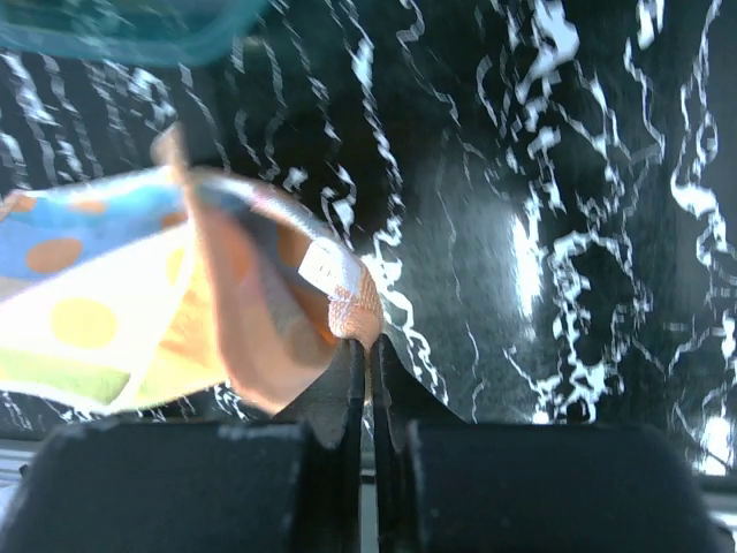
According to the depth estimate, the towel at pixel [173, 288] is 316 mm from the camera.
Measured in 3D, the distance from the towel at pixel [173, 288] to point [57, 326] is 89 mm.
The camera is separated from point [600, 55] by 275 mm.
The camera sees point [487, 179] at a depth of 324 mm.
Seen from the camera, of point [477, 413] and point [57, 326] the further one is point [477, 413].
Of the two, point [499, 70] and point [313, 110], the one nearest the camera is point [499, 70].
